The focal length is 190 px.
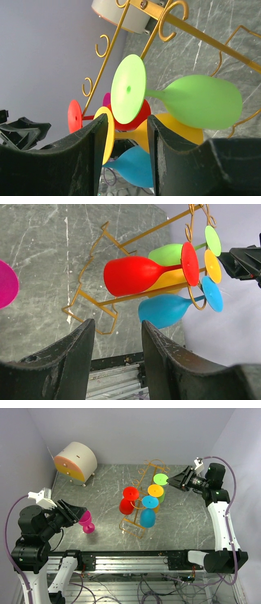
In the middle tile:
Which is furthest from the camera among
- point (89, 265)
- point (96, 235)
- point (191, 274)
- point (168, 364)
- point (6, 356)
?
point (96, 235)

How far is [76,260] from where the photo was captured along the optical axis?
572 millimetres

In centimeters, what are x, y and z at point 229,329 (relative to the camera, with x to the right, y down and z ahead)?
(41.7, 11.7, 84.1)

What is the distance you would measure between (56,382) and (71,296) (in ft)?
1.613

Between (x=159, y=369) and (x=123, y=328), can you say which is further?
(x=123, y=328)

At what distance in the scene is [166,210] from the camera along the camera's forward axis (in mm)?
1037

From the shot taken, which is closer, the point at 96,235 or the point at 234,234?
the point at 96,235

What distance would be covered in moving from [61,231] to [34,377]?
1.891ft

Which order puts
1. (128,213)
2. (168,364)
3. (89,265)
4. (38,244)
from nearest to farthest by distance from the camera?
(168,364) < (38,244) < (89,265) < (128,213)

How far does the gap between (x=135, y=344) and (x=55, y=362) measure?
63.2 cm

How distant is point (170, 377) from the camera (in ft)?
0.242

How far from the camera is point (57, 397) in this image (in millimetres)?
71

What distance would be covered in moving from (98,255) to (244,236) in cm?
62.6

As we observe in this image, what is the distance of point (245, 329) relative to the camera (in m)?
0.801

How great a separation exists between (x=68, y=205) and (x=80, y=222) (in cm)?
6.0

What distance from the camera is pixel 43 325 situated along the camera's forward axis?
1.531 ft

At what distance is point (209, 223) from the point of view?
47.8 centimetres

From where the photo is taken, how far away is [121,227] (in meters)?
0.751

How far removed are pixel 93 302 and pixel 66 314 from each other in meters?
0.080

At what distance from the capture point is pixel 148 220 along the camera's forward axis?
2.976 feet

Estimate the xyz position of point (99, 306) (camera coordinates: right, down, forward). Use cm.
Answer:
(-8.9, 1.2, 54.6)

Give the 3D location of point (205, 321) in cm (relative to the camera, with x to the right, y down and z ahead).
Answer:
(34.3, 8.8, 91.4)

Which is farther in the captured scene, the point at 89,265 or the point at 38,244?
the point at 89,265
